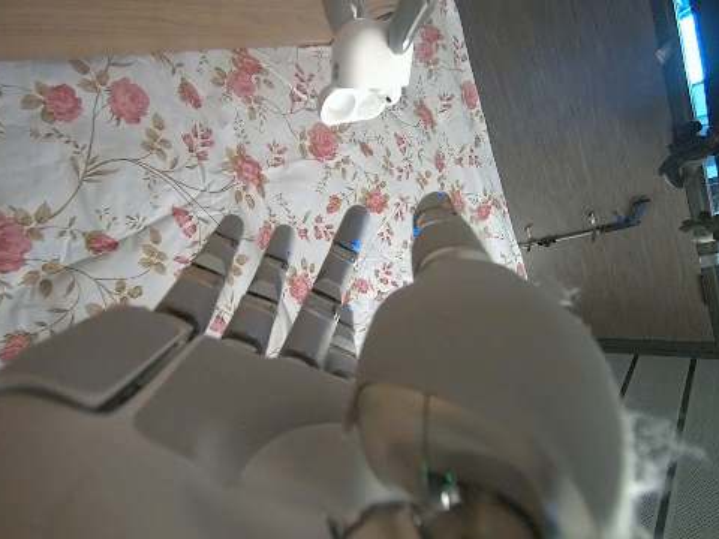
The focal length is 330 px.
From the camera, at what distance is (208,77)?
59.7 centimetres

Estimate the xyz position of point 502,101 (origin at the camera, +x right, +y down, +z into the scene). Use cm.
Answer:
(71.8, -79.5, 182.4)

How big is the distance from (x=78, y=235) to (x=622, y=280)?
2.14 meters

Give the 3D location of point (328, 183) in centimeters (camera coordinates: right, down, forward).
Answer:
(-7.3, -17.9, 75.3)

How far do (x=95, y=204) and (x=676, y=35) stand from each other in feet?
6.42

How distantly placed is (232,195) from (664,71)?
5.730ft

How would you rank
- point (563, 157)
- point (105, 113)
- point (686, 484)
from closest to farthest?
point (105, 113)
point (686, 484)
point (563, 157)

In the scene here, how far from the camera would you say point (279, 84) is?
696 mm

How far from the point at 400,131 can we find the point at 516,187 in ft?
4.17

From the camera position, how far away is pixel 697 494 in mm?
1185

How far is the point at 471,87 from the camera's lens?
1075mm

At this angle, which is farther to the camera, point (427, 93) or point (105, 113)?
point (427, 93)

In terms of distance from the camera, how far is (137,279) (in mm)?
504

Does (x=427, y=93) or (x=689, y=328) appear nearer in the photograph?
(x=427, y=93)

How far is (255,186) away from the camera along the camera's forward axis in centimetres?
63.9

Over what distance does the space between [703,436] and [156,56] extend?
200.1cm

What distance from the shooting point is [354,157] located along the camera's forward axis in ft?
2.64

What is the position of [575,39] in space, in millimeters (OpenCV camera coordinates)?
(917, -911, 1574)

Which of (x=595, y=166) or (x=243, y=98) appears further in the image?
(x=595, y=166)

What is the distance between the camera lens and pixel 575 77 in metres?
1.62

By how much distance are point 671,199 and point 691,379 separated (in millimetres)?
713

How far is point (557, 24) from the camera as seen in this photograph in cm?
158.2

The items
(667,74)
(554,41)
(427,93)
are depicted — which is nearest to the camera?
(427,93)
